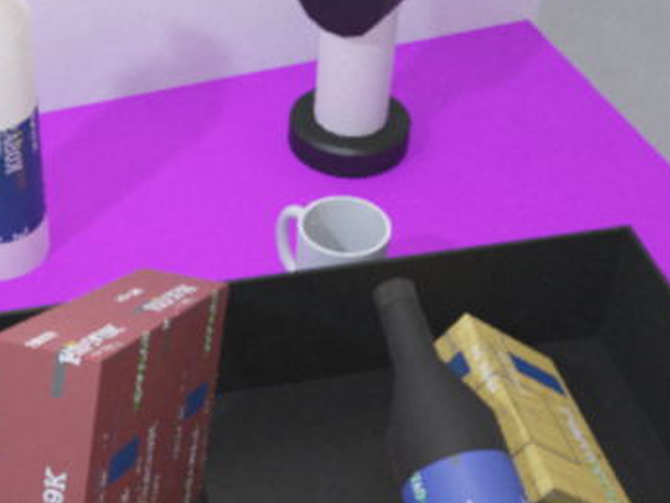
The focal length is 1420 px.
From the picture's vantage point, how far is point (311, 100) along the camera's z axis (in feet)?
4.508

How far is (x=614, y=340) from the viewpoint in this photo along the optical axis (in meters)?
1.170

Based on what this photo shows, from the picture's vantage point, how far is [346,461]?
42.32 inches

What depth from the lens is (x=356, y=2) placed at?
122.1cm

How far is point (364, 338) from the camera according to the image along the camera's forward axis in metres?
1.122

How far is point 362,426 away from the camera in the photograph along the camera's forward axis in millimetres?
1103

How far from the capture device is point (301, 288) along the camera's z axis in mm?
1066
